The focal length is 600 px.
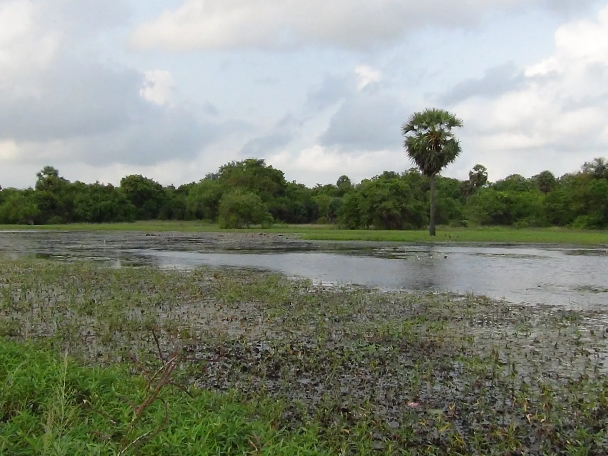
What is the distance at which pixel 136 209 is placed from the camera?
7614 centimetres

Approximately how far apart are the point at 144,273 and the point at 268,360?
1102 centimetres

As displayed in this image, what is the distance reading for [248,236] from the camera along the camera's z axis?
45.6 m

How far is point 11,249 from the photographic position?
1135 inches

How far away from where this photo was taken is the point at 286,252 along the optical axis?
28.8 m

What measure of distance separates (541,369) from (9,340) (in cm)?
701

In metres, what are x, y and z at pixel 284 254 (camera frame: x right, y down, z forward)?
(-0.92, 1.22, 27.57)

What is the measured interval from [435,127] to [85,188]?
50435 mm

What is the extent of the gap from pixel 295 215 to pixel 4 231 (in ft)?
109

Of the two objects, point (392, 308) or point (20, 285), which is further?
point (20, 285)

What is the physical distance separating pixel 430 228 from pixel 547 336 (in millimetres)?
34344

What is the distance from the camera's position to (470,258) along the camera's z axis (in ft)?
85.2

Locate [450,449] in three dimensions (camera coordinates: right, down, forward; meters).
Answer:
(1.16, 1.76, 4.81)

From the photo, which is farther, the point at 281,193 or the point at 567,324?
the point at 281,193

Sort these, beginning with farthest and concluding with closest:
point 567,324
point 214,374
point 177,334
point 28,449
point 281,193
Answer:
1. point 281,193
2. point 567,324
3. point 177,334
4. point 214,374
5. point 28,449

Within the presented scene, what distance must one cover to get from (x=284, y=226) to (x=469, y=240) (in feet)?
91.1

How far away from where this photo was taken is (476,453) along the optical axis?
4766 millimetres

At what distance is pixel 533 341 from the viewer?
899cm

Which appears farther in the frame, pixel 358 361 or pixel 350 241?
pixel 350 241

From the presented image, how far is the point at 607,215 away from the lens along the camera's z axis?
56.1m

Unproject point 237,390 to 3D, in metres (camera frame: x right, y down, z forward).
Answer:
(-0.69, 1.68, 6.17)

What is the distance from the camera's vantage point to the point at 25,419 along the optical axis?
15.4 ft

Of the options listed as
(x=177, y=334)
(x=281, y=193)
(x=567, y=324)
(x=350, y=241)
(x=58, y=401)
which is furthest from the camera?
(x=281, y=193)
